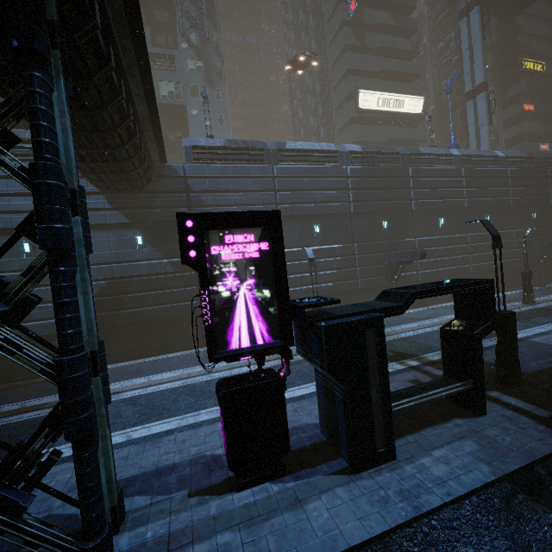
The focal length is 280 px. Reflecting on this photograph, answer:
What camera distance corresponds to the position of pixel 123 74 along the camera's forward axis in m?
8.91

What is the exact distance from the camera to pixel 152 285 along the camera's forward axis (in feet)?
55.9

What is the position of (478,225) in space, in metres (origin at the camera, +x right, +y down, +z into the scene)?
(18.90, -4.72, 25.80)

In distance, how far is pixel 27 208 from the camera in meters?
15.1

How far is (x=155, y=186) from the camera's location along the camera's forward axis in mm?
17109

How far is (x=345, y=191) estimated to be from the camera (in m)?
21.2

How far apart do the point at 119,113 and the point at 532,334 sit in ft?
68.9

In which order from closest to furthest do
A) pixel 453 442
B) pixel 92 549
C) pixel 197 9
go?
pixel 92 549 < pixel 453 442 < pixel 197 9

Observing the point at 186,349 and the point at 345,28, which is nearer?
the point at 186,349

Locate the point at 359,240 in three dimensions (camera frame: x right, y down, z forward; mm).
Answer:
(6587, -2833, 21844)

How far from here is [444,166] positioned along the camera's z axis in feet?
82.1

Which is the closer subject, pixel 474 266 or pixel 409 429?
pixel 409 429

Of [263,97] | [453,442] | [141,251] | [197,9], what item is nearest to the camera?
[453,442]

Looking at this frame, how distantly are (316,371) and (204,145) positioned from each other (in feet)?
55.4

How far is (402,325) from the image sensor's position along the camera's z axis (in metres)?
18.4

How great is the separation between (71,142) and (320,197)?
57.0 ft

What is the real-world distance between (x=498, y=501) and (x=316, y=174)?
63.2 ft

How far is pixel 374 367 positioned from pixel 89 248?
650 centimetres

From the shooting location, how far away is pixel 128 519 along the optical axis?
219 inches

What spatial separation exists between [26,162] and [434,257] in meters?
29.2

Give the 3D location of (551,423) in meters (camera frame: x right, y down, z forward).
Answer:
(7.11, 3.81, 7.12)

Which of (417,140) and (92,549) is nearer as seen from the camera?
(92,549)

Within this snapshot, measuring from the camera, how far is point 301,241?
66.7 feet
